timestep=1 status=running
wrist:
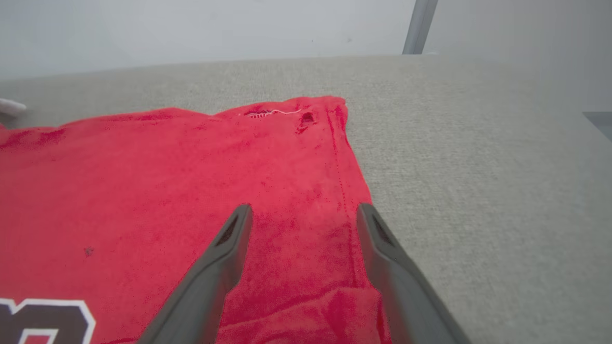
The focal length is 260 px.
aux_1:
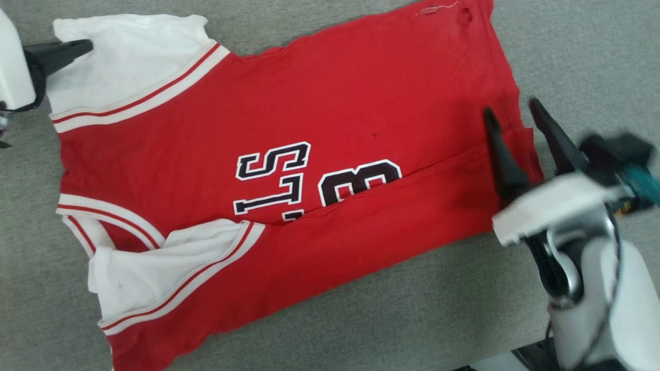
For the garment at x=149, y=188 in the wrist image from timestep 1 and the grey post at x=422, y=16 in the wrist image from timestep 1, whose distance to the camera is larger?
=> The grey post.
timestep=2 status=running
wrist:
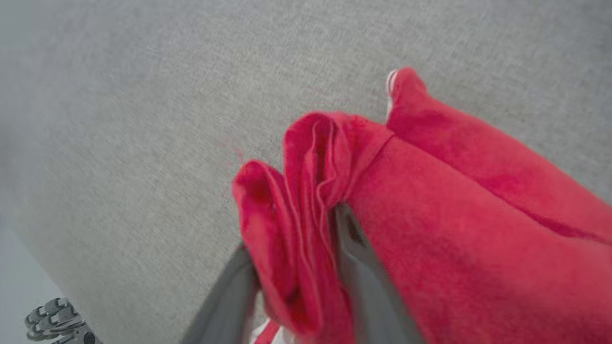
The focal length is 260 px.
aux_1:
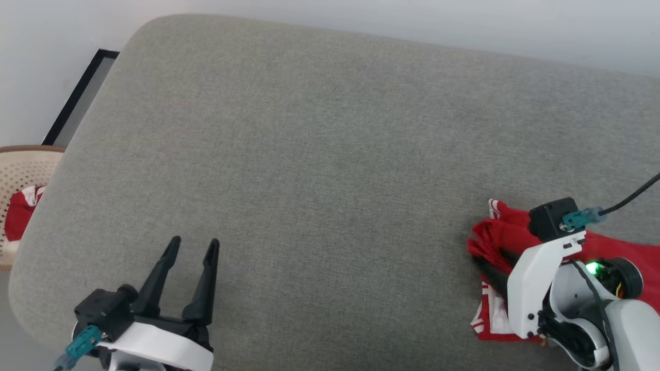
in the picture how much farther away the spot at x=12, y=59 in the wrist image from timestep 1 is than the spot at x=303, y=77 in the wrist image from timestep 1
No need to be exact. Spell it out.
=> Twelve centimetres.
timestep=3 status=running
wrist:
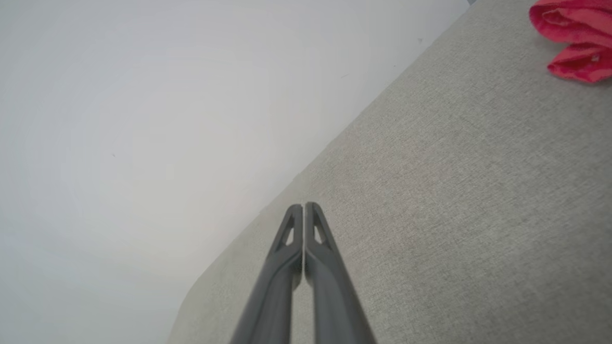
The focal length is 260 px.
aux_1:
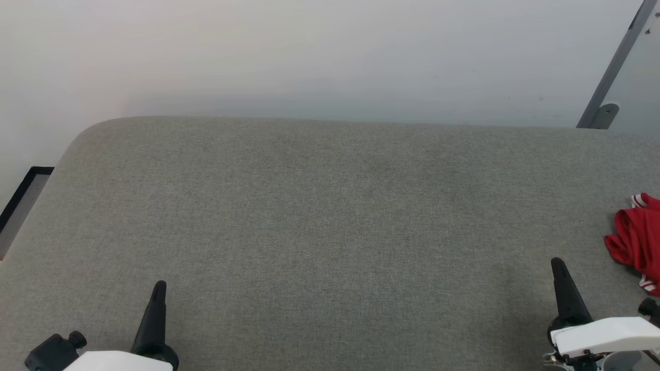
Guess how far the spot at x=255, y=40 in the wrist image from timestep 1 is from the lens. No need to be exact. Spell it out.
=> Forty-four centimetres.
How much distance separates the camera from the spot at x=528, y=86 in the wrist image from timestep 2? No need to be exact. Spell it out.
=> Twelve centimetres.
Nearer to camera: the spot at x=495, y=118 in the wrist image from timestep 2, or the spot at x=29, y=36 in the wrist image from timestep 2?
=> The spot at x=495, y=118 in the wrist image from timestep 2.
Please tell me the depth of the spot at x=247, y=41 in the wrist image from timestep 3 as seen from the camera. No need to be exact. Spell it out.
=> Forty-four centimetres.
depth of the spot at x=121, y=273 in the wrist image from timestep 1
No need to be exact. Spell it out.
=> Thirteen centimetres.
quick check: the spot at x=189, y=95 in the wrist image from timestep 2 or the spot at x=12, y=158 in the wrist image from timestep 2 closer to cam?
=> The spot at x=189, y=95 in the wrist image from timestep 2.
